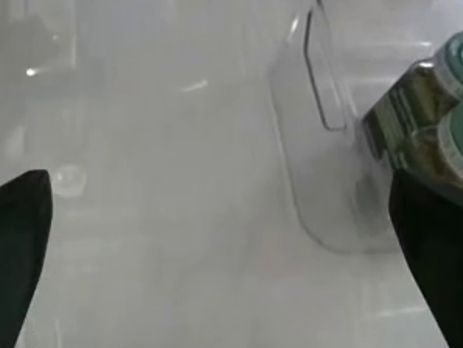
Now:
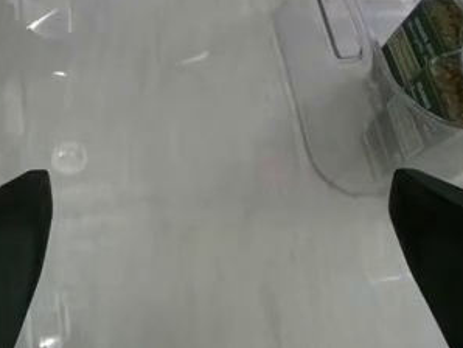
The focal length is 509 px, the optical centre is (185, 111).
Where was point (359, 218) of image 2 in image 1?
[346, 276]
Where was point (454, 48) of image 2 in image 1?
[433, 123]
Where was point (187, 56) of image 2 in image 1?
[186, 113]
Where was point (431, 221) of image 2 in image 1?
on the gripper
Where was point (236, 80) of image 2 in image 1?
[232, 136]
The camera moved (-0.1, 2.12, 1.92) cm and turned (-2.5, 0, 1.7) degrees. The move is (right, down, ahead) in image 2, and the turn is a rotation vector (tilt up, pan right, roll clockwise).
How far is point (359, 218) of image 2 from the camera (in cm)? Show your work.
Same point in image 1: (346, 276)
Lens distortion: small
Corrected for the turn = (346, 276) rotated by (2.5, 0, -1.7) degrees = (348, 247)
Disparity in y = 247 - 218 = 29 px
Pixels from centre = 247 - 111 = 136 px
Depth = (focal length * move down - pixels from centre * move ahead) / disparity = (509 * 2.12 - 136 * 1.92) / 29 = (1079.08 - 261.12) / 29 = 817.96 / 29 = 28.2 cm
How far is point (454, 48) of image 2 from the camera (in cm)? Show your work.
Same point in image 1: (433, 123)
Lens distortion: small
Corrected for the turn = (433, 123) rotated by (2.5, 0, -1.7) degrees = (433, 93)
Disparity in y = 93 - 48 = 45 px
Pixels from centre = 93 - 111 = -18 px
Depth = (focal length * move down - pixels from centre * move ahead) / disparity = (509 * 2.12 - (-18) * 1.92) / 45 = (1079.08 - (-34.56)) / 45 = 1113.64 / 45 = 24.7 cm
